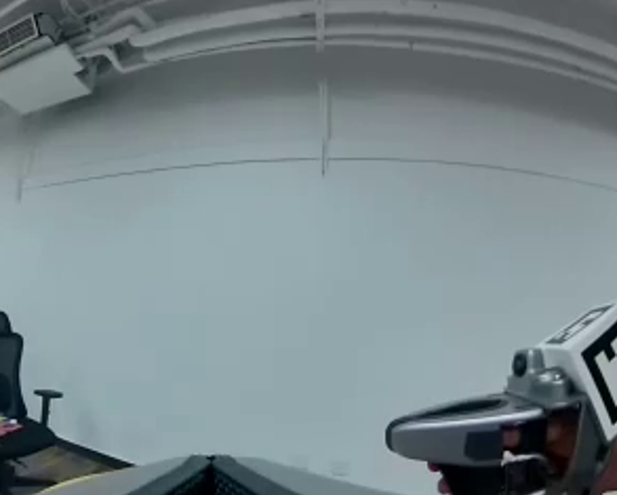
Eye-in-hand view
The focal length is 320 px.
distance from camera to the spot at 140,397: 169 cm
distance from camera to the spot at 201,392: 170 cm
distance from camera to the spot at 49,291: 190 cm
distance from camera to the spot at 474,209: 197 cm
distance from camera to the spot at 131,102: 230 cm
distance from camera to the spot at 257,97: 222 cm
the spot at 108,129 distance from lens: 225 cm
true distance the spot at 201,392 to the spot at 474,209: 198 cm
